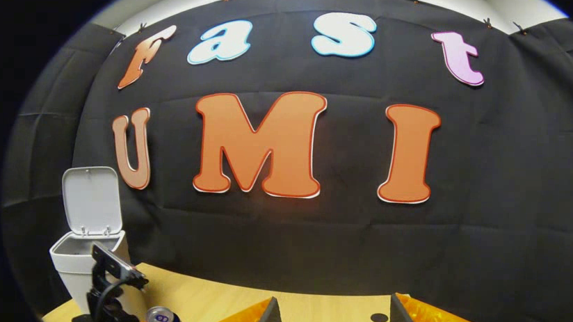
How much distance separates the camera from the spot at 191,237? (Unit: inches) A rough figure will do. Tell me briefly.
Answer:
From the viewpoint of this photo, the spot at 191,237 is 26 in away.
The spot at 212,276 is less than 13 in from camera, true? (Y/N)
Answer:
N.
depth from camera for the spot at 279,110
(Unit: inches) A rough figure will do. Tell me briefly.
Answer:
Measured from the camera, the spot at 279,110 is 23 in away.
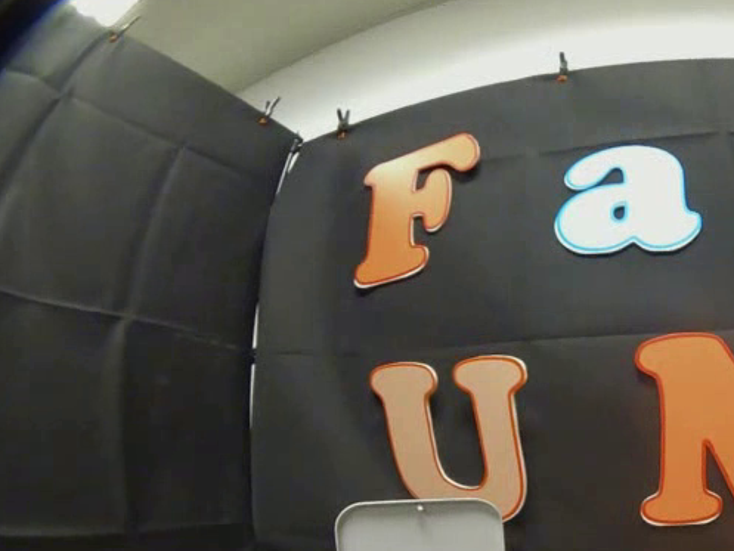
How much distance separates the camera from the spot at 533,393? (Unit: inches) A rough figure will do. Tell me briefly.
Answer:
From the viewpoint of this photo, the spot at 533,393 is 28 in away.
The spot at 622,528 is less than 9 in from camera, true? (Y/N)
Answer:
N.
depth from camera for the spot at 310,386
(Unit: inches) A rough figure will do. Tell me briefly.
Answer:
Measured from the camera, the spot at 310,386 is 39 in away.
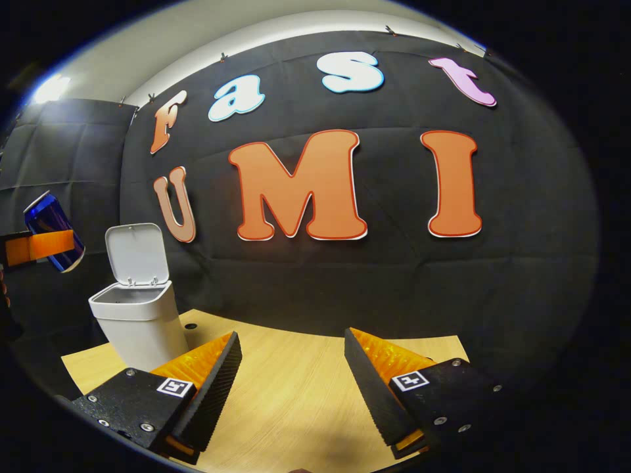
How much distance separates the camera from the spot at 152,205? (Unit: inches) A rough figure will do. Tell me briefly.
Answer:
From the viewpoint of this photo, the spot at 152,205 is 27 in away.
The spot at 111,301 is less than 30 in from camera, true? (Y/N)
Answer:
Y.
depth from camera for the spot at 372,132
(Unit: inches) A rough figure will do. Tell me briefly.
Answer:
Measured from the camera, the spot at 372,132 is 18 in away.
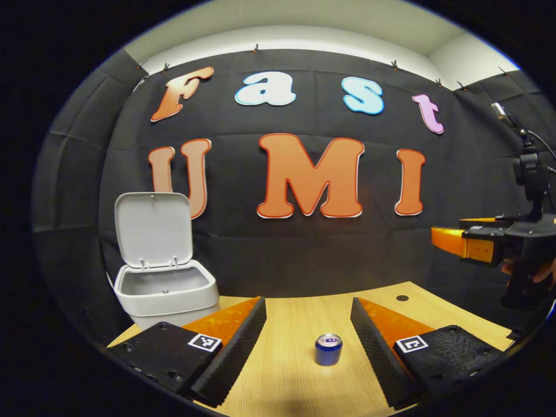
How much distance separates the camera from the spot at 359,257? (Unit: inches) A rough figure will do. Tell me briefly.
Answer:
From the viewpoint of this photo, the spot at 359,257 is 27 in away.
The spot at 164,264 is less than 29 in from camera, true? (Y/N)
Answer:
Y.
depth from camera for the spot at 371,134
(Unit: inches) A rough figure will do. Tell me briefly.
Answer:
Measured from the camera, the spot at 371,134 is 24 in away.
